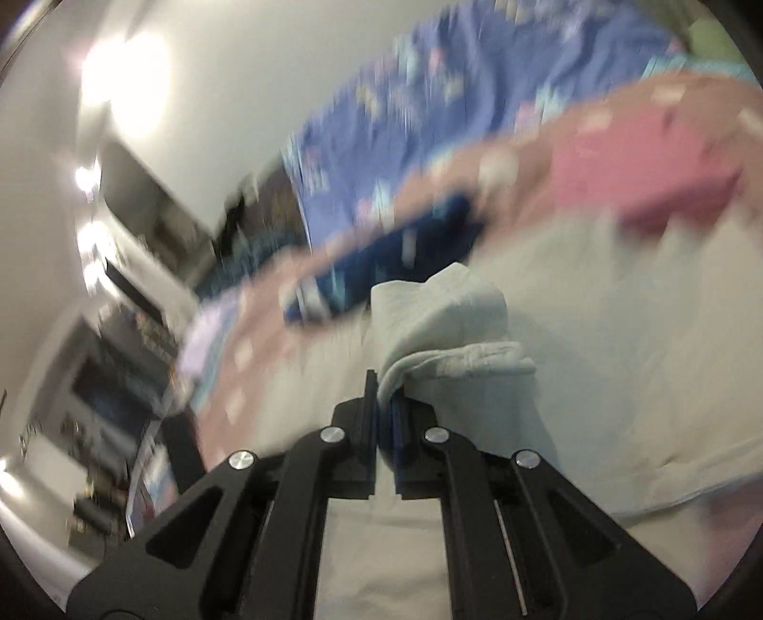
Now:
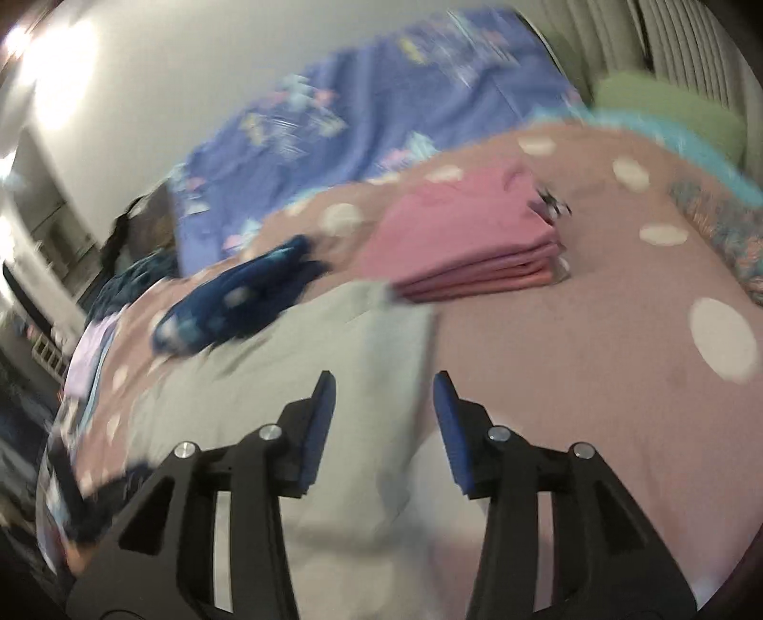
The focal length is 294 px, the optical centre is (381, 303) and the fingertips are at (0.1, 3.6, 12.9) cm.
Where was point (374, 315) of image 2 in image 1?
[609, 250]
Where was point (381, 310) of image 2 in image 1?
[614, 245]
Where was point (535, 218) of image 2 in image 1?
[716, 158]
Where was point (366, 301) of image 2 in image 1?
[593, 237]
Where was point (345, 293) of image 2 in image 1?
[559, 230]
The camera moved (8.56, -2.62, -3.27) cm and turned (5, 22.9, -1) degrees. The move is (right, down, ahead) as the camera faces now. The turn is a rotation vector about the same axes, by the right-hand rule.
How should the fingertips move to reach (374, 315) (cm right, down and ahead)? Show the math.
Match in image 1: (609, 250)
Lens distortion: too large to triangulate
Estimated depth ≈ 23.2 cm
Right of the camera = (x − centre x) × depth ÷ focal length = (374 − 381) × 23.2 ÷ 294 = -0.6 cm
Down from the camera = (y − centre y) × depth ÷ focal length = (315 − 303) × 23.2 ÷ 294 = 0.9 cm
Offset = (right, down, depth) − fingertips = (-0.6, 0.9, 23.2) − (0.1, 3.6, 12.9) = (-0.7, -2.7, 10.3) cm
If I closed now, would that point be between the fingertips? no
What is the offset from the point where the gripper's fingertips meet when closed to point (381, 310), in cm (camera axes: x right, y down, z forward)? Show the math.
Match in image 1: (614, 245)
Lens distortion: too large to triangulate
Estimated depth ≈ 23.3 cm
Right of the camera = (x − centre x) × depth ÷ focal length = (381 − 381) × 23.3 ÷ 294 = 0.0 cm
Down from the camera = (y − centre y) × depth ÷ focal length = (310 − 303) × 23.3 ÷ 294 = 0.6 cm
Offset = (right, down, depth) − fingertips = (0.0, 0.6, 23.3) − (0.1, 3.6, 12.9) = (-0.1, -3.0, 10.4) cm
If I closed now, would that point be between the fingertips? no
